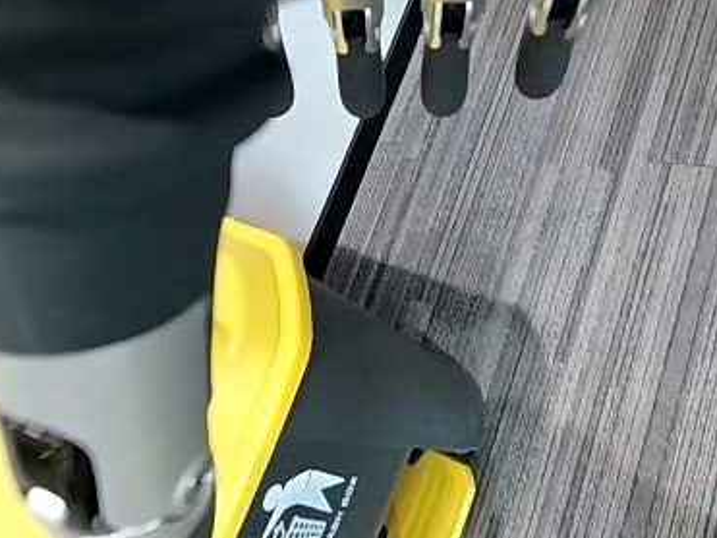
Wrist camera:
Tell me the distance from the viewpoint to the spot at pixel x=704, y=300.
64.6 cm
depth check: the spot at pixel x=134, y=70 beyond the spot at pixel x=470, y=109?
No
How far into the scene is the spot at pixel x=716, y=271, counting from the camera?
64.9 cm
